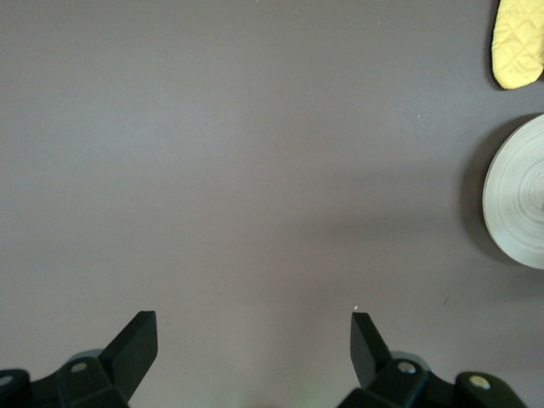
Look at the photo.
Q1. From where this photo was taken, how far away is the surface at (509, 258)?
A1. approx. 66.5 cm

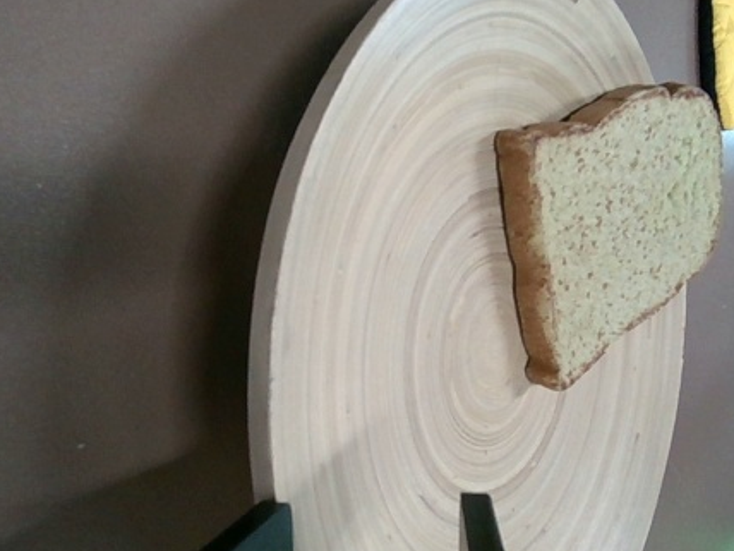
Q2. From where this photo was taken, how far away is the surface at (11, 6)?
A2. approx. 15.3 cm

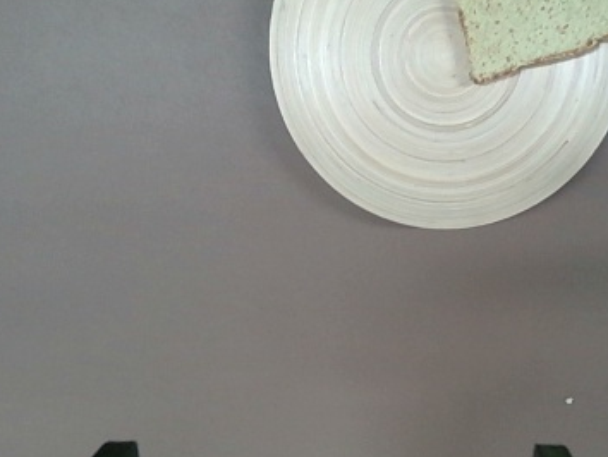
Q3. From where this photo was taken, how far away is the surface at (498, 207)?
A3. approx. 57.9 cm

